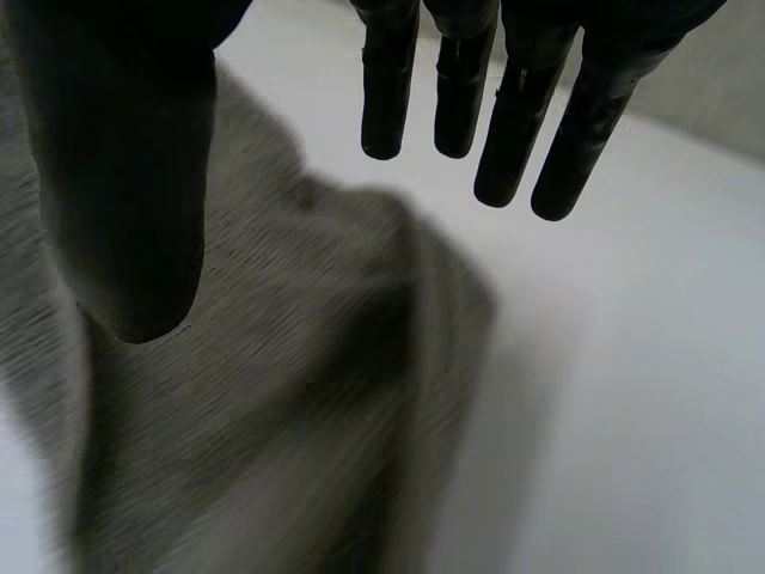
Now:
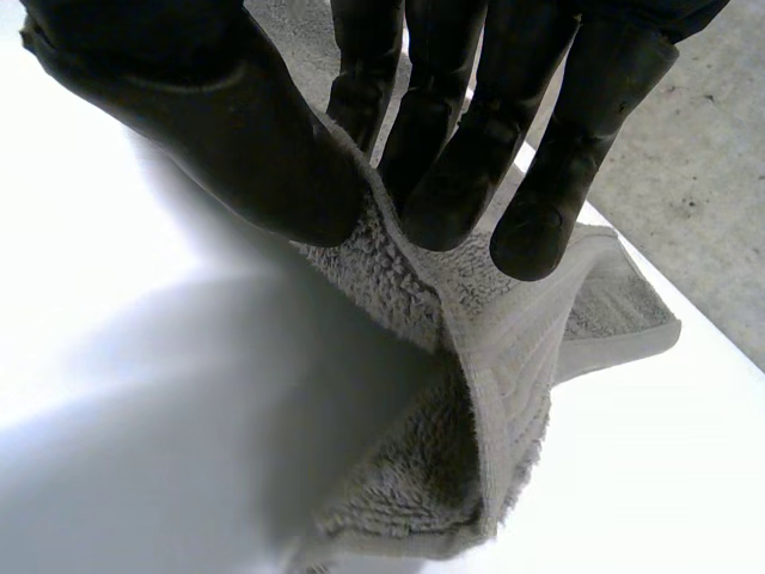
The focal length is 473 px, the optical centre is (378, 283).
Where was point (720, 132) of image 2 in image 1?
out of view
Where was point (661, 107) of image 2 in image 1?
out of view
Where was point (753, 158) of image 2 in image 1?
out of view
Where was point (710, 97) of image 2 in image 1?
out of view
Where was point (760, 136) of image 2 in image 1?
out of view
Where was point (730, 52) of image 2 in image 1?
out of view
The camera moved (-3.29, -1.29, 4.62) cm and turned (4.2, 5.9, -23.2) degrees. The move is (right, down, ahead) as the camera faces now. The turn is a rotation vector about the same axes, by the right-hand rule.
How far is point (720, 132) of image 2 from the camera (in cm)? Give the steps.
Same point in image 1: out of view, so can't triangulate
Depth by eye ≈ 51.7 cm
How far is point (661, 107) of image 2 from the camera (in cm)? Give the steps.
Same point in image 1: out of view, so can't triangulate
Depth by eye ≈ 54.7 cm
